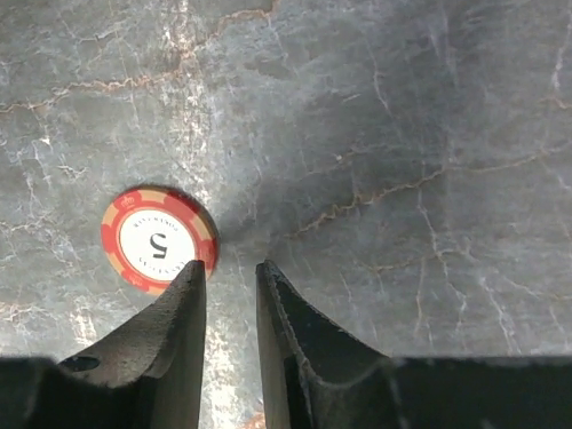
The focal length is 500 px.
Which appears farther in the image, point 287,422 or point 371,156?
point 371,156

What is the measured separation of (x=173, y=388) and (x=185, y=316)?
1.09 inches

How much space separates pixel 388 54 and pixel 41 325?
0.16 metres

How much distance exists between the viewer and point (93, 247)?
16.6 centimetres

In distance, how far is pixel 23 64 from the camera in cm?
14.0

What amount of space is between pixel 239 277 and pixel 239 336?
25 mm

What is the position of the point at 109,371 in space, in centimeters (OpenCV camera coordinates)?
(-2.5, 2.2, 6.8)

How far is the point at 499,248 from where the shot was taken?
0.459 feet

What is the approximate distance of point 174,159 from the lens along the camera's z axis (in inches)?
5.72

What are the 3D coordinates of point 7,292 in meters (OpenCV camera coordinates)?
(-0.110, 0.031, 0.184)

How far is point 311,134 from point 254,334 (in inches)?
2.91

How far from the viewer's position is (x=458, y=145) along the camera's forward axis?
0.13 m

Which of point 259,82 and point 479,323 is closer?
point 259,82

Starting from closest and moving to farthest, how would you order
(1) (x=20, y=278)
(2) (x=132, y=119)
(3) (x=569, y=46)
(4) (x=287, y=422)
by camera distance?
(4) (x=287, y=422), (3) (x=569, y=46), (2) (x=132, y=119), (1) (x=20, y=278)

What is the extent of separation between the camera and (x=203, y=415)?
0.631 ft

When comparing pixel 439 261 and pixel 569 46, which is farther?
pixel 439 261

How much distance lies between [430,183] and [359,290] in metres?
0.04

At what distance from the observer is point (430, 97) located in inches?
4.94

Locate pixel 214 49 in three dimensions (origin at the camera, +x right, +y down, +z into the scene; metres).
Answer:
(-0.019, -0.044, 0.129)

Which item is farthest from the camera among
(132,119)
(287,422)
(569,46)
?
(132,119)

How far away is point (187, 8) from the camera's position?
0.412 ft

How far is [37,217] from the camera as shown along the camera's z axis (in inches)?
6.49

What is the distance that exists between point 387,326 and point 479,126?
0.219ft
